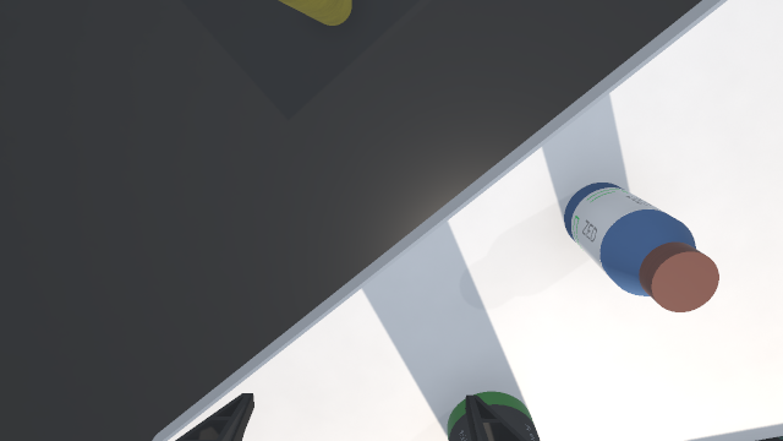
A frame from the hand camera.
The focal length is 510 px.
What's the horizontal offset of the bottle at (641, 248) from the tool tip in this view, in inches? Tell me briefly.
Should be 5.1 in to the right.
What's the forward offset of pixel (318, 359) from the fingertips along the tool axis, in inches? Tell me briefly.
Pixel (318, 359): 7.5 in.
If you want to line up with pixel (329, 396), is it a left or a right move? Tell me briefly.
Left!
